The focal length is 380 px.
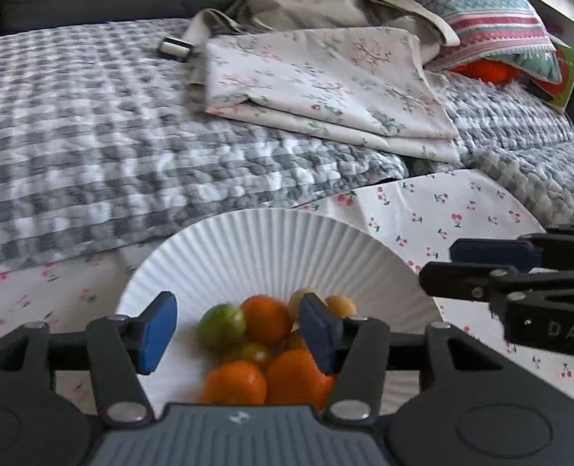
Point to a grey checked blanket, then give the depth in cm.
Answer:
[39,134], 27.1 cm

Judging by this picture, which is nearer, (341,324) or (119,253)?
(341,324)

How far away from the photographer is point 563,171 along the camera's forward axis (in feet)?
1.285

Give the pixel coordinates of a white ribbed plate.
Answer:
(273, 240)

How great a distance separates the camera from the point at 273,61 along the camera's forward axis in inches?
17.55

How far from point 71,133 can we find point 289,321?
24.0 cm

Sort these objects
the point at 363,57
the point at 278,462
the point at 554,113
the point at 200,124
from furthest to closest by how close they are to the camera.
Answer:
the point at 554,113 → the point at 363,57 → the point at 200,124 → the point at 278,462

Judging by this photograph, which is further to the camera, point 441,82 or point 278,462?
point 441,82

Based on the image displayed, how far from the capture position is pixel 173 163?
30.4cm

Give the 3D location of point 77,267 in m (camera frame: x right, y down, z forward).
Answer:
(-0.160, 0.029, 0.259)

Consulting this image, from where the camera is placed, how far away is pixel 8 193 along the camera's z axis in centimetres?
23.8

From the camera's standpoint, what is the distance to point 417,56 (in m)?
0.476

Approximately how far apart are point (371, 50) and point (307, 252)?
0.338m

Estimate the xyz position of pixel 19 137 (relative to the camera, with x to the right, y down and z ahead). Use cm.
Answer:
(-23.1, -8.1, 26.2)

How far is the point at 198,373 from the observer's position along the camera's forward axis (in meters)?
0.215

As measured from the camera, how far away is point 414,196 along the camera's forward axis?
1.214ft

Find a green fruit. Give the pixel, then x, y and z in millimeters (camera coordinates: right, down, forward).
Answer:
(222, 324), at (-37, 54, 216)

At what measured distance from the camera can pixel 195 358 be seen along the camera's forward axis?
0.723ft

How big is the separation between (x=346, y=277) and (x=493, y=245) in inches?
4.39

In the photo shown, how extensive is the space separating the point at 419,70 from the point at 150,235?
1.380 ft
